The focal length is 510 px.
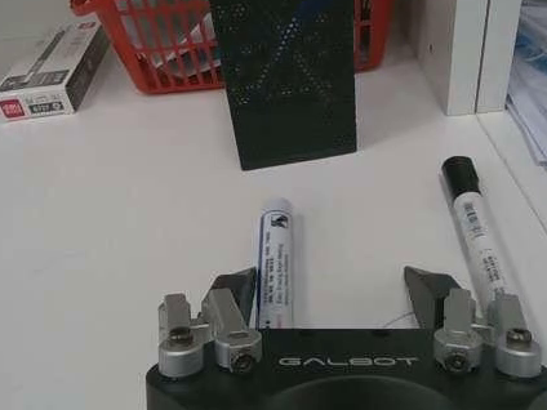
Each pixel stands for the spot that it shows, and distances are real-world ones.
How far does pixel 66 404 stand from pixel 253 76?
17.2 centimetres

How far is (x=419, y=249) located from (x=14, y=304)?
0.636 ft

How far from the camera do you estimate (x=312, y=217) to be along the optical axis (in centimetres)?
26.8

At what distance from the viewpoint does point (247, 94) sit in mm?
273

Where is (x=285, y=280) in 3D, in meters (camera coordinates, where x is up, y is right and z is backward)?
(-0.032, 0.006, -0.222)

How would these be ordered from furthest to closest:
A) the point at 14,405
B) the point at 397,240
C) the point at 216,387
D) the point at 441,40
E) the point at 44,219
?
the point at 441,40
the point at 44,219
the point at 397,240
the point at 14,405
the point at 216,387

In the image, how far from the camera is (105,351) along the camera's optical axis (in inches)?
8.70

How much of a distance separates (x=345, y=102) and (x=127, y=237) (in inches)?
5.53

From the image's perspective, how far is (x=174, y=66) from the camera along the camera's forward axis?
1.241ft

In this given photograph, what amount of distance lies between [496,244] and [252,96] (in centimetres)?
14.7

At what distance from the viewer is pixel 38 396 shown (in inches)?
8.23

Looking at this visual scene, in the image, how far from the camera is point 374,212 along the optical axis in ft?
0.87

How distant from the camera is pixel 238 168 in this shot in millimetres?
309

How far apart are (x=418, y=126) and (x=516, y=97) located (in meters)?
0.07

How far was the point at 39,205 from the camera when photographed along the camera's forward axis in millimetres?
305

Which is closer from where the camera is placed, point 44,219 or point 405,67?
point 44,219

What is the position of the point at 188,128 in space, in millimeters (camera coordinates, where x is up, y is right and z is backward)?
(54, -58, -353)

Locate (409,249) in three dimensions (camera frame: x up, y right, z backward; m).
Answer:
(-0.021, 0.066, -0.243)

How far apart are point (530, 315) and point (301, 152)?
0.15 m

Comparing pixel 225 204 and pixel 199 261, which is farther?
pixel 225 204

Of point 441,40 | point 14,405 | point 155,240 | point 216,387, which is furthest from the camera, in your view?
point 441,40

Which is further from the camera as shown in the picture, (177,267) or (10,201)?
(10,201)

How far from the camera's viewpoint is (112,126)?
14.46 inches
